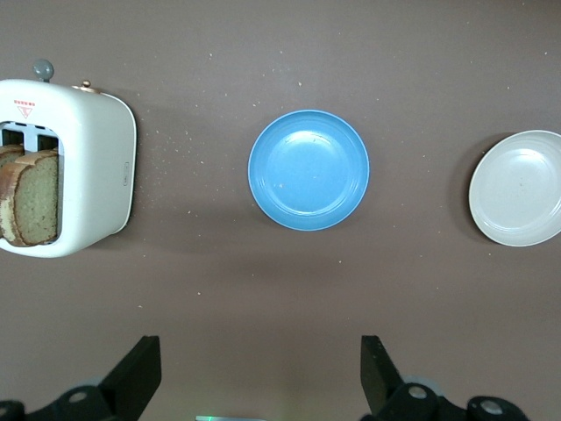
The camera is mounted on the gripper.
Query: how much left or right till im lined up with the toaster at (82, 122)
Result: 9.3in to the left to line up with the toaster at (82, 122).
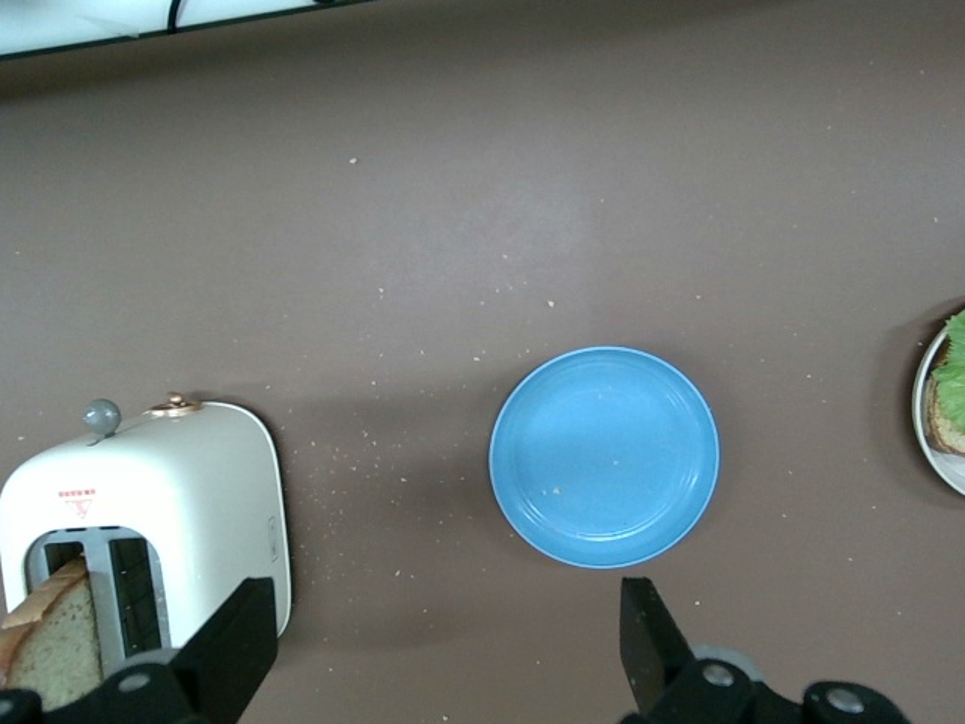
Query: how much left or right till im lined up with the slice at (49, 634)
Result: 9.8in to the left to line up with the slice at (49, 634).
